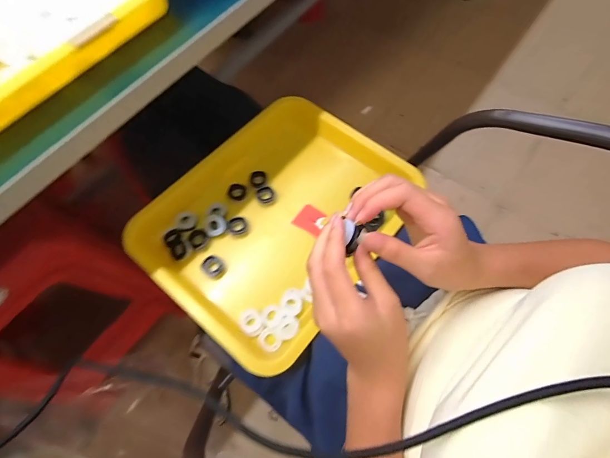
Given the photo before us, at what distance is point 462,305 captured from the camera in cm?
29.5

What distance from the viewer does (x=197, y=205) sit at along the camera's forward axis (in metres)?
0.431

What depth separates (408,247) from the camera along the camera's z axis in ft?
0.789

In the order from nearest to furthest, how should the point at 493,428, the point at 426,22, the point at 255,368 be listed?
the point at 493,428 < the point at 255,368 < the point at 426,22

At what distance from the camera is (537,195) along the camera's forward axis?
0.934 metres

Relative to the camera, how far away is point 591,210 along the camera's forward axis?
877mm

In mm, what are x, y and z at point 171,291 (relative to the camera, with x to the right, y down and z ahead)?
(-151, 70, 354)

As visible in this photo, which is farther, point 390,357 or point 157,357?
point 157,357

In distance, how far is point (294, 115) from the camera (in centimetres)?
47.6

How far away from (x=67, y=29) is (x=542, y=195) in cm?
112.1

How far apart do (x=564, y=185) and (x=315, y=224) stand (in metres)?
0.865

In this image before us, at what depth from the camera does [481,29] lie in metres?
1.539

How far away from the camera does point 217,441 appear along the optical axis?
72.9 centimetres

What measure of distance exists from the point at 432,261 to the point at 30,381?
72.5 cm

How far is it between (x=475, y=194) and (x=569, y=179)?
235mm

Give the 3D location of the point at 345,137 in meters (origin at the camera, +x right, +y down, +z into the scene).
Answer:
(0.060, -0.134, 0.462)

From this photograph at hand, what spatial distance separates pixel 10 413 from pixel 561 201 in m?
1.365

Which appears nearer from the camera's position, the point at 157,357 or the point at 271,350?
the point at 271,350

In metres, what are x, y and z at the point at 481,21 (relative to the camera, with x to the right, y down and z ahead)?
(0.846, -0.993, 1.507)

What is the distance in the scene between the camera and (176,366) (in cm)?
77.6

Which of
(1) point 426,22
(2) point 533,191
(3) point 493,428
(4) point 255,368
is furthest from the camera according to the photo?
(1) point 426,22

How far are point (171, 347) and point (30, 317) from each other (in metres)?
0.324

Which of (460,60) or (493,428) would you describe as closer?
(493,428)
